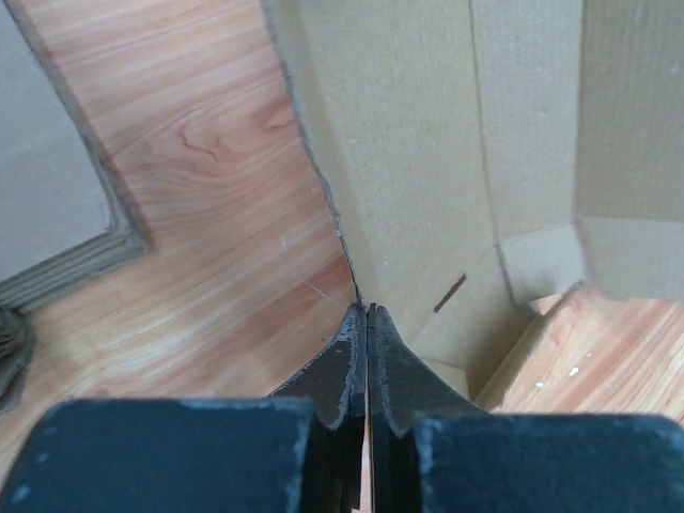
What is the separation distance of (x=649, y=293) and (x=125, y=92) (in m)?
0.30

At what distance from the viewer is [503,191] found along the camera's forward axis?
0.22 m

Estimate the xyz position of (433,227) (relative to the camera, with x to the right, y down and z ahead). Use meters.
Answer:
(0.041, -0.013, 0.204)

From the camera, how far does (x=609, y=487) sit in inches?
1.16

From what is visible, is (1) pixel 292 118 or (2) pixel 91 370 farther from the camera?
(1) pixel 292 118

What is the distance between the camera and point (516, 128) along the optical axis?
0.20m

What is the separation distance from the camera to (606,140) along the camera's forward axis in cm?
20.1

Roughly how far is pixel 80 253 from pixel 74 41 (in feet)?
0.44

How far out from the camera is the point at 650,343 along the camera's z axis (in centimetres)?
28.4

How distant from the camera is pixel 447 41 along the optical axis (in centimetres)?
16.8

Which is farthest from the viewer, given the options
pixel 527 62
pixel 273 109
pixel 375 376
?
pixel 273 109

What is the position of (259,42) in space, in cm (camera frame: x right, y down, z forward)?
(-4.9, -12.7, 27.8)

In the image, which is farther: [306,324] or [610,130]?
[306,324]

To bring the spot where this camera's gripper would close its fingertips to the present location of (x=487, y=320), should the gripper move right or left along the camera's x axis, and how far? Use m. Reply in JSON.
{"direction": "right", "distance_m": 0.068}

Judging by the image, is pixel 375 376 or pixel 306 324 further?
pixel 306 324

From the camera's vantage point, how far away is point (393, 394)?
79mm

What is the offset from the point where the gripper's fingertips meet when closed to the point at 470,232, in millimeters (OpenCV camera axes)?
(55, -31, 75)

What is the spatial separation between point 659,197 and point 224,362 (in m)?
0.22

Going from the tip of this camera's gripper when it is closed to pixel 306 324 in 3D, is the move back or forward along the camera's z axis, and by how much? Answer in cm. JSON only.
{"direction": "forward", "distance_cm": 8.9}

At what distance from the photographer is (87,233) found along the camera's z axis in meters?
0.18

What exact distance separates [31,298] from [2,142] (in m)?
0.07

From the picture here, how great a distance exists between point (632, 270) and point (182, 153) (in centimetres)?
24.5

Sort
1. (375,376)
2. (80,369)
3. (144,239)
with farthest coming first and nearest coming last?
(144,239) > (80,369) > (375,376)

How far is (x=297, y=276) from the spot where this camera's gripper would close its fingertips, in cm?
10.0

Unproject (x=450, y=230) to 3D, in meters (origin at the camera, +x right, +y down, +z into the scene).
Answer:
(0.051, -0.012, 0.213)

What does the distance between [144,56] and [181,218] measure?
0.10 metres

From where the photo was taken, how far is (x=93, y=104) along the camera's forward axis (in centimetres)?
24.4
